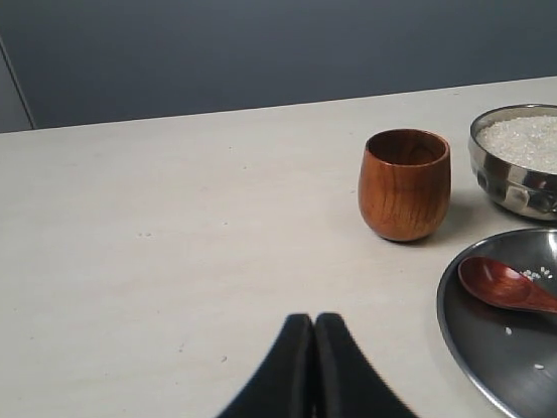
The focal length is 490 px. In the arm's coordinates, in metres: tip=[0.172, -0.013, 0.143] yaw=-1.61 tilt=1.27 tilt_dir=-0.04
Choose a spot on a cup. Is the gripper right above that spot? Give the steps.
Cup: at (404, 180)
Spot straight below the gripper: below the picture
Gap right in the picture ≈ 0.071 m
Gap up in the picture ≈ 0.235 m
Picture right, in the arm's axes = (cos(yaw), sin(yaw)) = (cos(-1.61), sin(-1.61)) = (-0.039, -0.999)
Picture up, in the arm's axes = (-sin(yaw), cos(yaw)) = (0.999, -0.039)
Move = gap right × picture right + gap up × picture up = 0.071 × (-0.039, -0.999) + 0.235 × (0.999, -0.039) = (0.232, -0.080) m
Target = tip + move = (0.172, -0.013) + (0.232, -0.080) = (0.404, -0.093) m
Distance to move = √(0.232² + (-0.080)²) = 0.245 m
Lined up (within 0.02 m)? 0.245 ≥ 0.02, so no
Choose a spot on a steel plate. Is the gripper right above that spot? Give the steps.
Steel plate: at (554, 372)
Spot straight below the gripper: below the picture
Gap right in the picture ≈ 0.148 m
Gap up in the picture ≈ 0.109 m
Picture right, in the arm's axes = (cos(yaw), sin(yaw)) = (cos(-1.61), sin(-1.61)) = (-0.039, -0.999)
Picture up, in the arm's axes = (-sin(yaw), cos(yaw)) = (0.999, -0.039)
Move = gap right × picture right + gap up × picture up = 0.148 × (-0.039, -0.999) + 0.109 × (0.999, -0.039) = (0.103, -0.152) m
Target = tip + move = (0.172, -0.013) + (0.103, -0.152) = (0.275, -0.165) m
Distance to move = √(0.103² + (-0.152)²) = 0.184 m
Lined up (within 0.02 m)? 0.184 ≥ 0.02, so no
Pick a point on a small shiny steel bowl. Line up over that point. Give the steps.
Small shiny steel bowl: at (538, 195)
Spot straight below the gripper: below the picture
Gap right in the picture ≈ 0.177 m
Gap up in the picture ≈ 0.241 m
Picture right, in the arm's axes = (cos(yaw), sin(yaw)) = (cos(-1.61), sin(-1.61)) = (-0.039, -0.999)
Picture up, in the arm's axes = (-sin(yaw), cos(yaw)) = (0.999, -0.039)
Move = gap right × picture right + gap up × picture up = 0.177 × (-0.039, -0.999) + 0.241 × (0.999, -0.039) = (0.234, -0.186) m
Target = tip + move = (0.172, -0.013) + (0.234, -0.186) = (0.406, -0.199) m
Distance to move = √(0.234² + (-0.186)²) = 0.299 m
Lined up before the move (within 0.02 m)? 0.299 ≥ 0.02, so no
